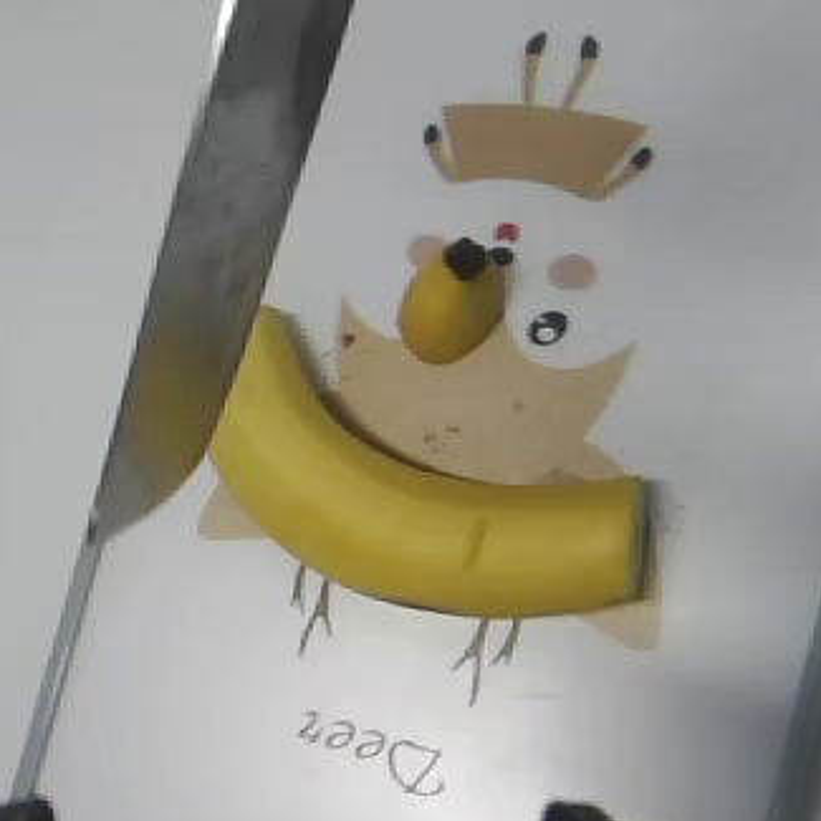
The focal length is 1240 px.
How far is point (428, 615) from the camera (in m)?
0.344
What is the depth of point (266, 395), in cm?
34.3
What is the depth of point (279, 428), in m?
0.338
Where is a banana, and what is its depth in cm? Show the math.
Position in the image: (415, 536)
Edges: (224, 407), (632, 597)
Apparent size = √((632 - 224)² + (597 - 407)²) = 450 px
True size ≈ 12.0 cm
Distance from the camera = focal length · true size / apparent size = 1240 · 12.0 / 450 = 33.1 cm
